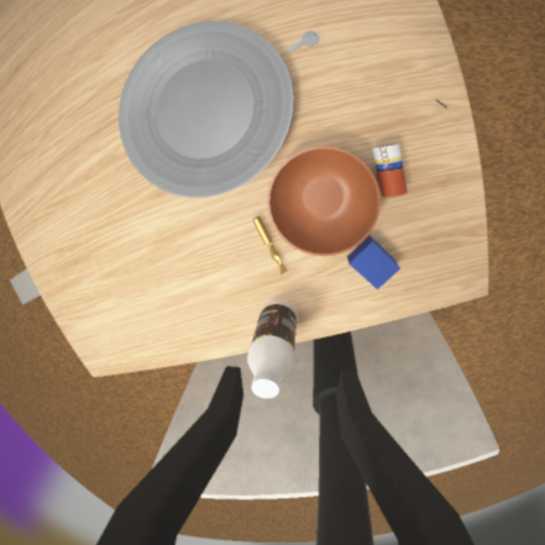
the drill bit at [268, 241] left or right of hand - Left
the bottle at [272, 346] lateral side vs the fingertips - Left
left-right and up-down from the tool axis to the battery at [389, 169] - Right 10.9 cm, then up 3.4 cm
horizontal and vertical fingertip correction for the plate at [205, 109] - Left 11.1 cm, then up 11.1 cm
